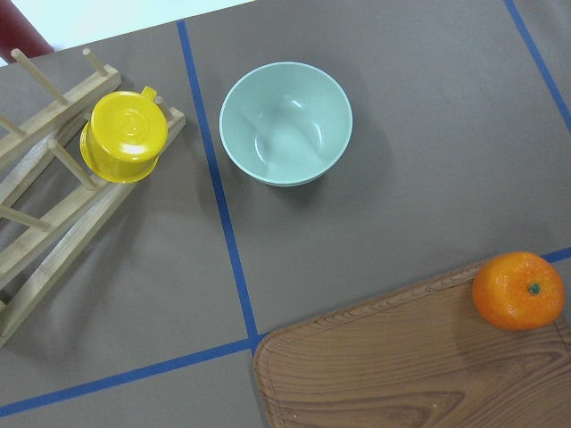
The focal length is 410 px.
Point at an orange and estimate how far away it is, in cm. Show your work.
Pixel: (518, 290)
Endpoints: (518, 252), (518, 329)
Size in pixels = 329 - 252 = 77 px
Physical size ≈ 6.7 cm
Depth = focal length · physical size / size in pixels = 410 · 6.7 / 77 = 35.7 cm
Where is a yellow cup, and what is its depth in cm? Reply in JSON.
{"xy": [123, 135], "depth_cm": 36.8}
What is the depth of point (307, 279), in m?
0.434
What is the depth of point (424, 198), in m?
0.451
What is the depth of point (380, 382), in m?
0.394
